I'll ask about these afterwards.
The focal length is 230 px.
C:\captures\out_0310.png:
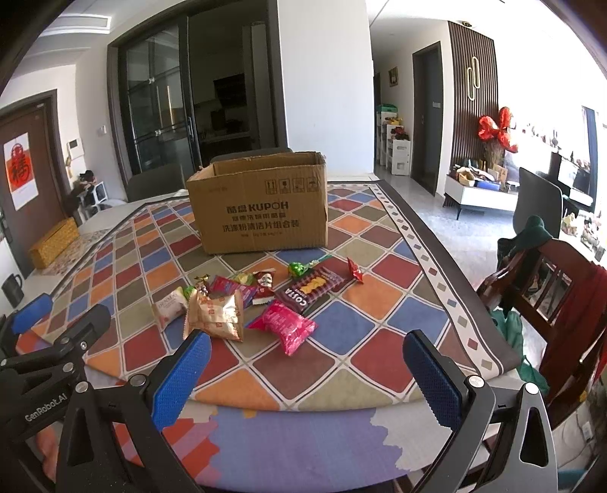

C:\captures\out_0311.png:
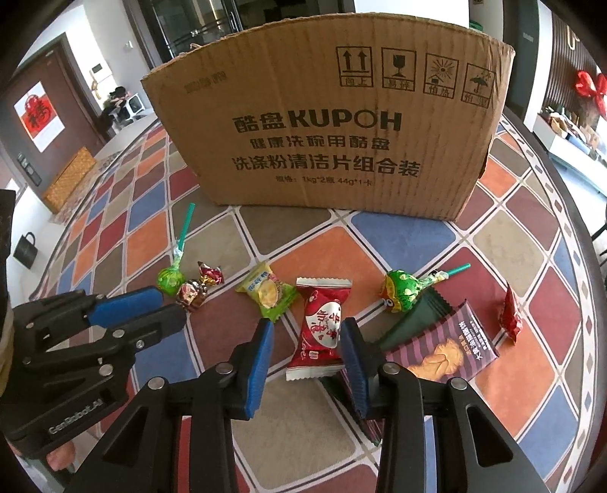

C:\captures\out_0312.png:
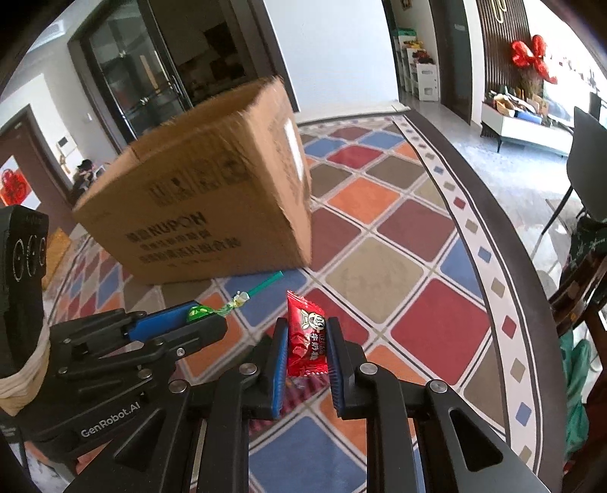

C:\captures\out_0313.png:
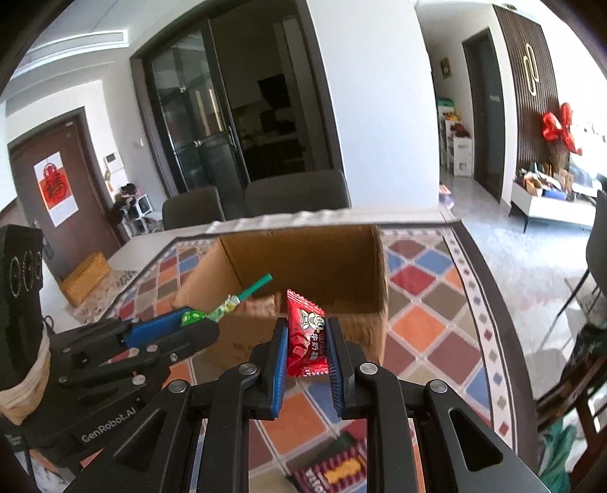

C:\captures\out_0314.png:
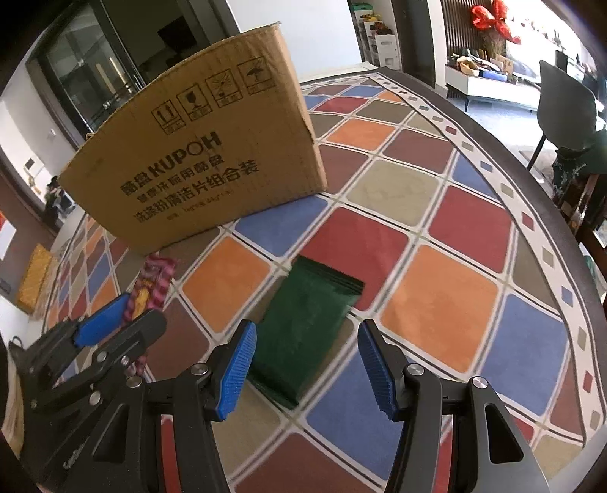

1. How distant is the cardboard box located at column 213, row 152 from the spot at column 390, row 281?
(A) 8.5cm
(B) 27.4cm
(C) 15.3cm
(C)
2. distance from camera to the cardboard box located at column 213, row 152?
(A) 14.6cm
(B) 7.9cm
(A)
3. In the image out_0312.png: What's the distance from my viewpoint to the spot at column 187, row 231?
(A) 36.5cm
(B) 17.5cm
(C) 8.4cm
(B)
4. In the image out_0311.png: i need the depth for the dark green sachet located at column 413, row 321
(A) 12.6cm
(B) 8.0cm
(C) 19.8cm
(A)
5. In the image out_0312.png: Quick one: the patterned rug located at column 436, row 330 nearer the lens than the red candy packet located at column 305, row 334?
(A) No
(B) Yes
(A)
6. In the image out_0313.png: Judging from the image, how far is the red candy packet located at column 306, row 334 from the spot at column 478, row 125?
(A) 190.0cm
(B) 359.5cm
(B)
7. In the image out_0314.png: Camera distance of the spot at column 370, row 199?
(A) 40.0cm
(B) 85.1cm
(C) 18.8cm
(C)
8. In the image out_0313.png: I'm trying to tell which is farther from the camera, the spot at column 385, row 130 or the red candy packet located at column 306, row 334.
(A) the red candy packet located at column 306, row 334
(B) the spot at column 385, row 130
(B)
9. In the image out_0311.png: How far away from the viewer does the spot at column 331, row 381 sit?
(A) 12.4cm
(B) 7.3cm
(A)
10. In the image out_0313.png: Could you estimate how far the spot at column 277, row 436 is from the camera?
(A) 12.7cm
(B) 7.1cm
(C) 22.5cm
(C)
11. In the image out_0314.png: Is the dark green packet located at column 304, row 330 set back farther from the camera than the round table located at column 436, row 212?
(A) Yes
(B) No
(B)
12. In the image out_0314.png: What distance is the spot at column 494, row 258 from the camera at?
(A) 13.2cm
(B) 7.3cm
(A)
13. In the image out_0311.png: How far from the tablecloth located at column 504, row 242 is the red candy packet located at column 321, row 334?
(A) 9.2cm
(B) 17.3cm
(B)
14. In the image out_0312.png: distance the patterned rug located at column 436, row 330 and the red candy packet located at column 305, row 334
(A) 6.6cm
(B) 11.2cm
(B)
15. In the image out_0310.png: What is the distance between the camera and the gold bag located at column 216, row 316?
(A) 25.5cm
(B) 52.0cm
(A)
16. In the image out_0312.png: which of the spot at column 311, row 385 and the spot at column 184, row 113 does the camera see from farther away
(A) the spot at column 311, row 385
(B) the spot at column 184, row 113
(B)
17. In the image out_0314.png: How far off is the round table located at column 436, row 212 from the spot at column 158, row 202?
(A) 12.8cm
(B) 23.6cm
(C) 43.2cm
(B)
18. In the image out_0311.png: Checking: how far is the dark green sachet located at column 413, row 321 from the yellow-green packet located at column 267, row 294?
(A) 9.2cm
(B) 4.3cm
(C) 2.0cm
(A)
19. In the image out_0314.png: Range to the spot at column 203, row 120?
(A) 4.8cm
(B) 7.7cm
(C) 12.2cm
(C)
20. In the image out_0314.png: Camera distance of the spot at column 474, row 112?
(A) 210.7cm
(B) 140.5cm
(B)
